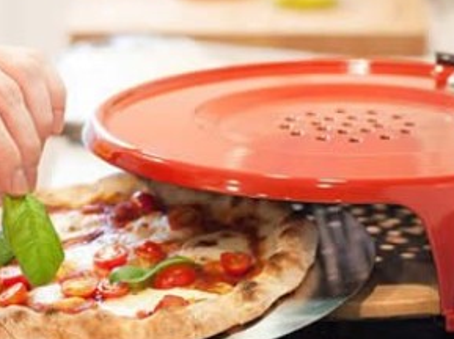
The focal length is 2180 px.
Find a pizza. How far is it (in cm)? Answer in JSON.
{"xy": [101, 244], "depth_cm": 153.4}
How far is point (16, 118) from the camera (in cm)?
145.8
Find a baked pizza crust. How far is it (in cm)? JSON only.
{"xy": [101, 322], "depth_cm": 138.5}
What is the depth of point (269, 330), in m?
1.397
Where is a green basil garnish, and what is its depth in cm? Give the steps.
Location: (32, 237)
Endpoints: (10, 195), (49, 281)
Apparent size = √((49 − 10)² + (281 − 195)²) = 94 px
Physical size ≈ 6.3 cm
Distance = focal length × physical size ÷ apparent size = 2180 × 6.3 ÷ 94 = 146.1 cm
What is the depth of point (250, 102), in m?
1.631
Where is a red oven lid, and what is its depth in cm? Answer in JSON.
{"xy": [406, 154], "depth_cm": 146.8}
